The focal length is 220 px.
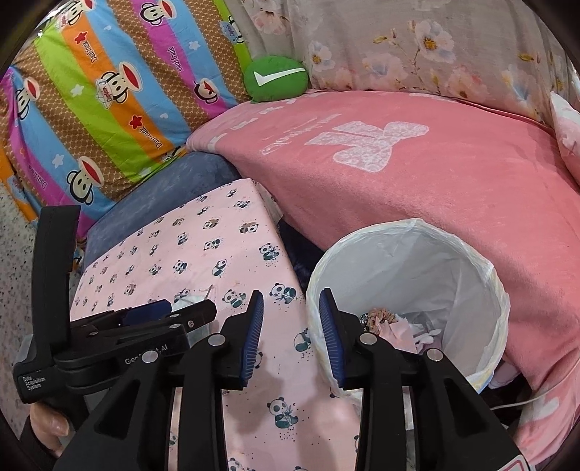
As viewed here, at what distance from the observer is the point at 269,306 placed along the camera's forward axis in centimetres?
27.4

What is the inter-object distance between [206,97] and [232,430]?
1239 mm

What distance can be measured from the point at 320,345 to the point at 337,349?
0.137 metres

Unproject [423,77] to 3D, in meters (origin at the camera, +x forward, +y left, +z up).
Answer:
(0.565, -0.501, 0.634)

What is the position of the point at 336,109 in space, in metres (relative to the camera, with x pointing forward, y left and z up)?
(0.638, -0.148, 0.443)

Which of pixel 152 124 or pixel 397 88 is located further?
pixel 152 124

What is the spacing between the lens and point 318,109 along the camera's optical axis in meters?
0.689

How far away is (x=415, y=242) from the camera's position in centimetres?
28.8

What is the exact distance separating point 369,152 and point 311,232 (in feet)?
0.775

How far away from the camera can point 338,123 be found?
0.539 meters

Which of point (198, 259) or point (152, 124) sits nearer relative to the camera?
point (198, 259)

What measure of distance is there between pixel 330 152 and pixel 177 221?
381mm

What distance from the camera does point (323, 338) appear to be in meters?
0.207

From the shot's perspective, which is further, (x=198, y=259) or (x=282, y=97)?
(x=282, y=97)

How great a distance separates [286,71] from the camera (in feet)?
3.067

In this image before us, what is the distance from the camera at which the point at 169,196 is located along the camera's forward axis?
696mm

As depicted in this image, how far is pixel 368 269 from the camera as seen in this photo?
34.2 cm
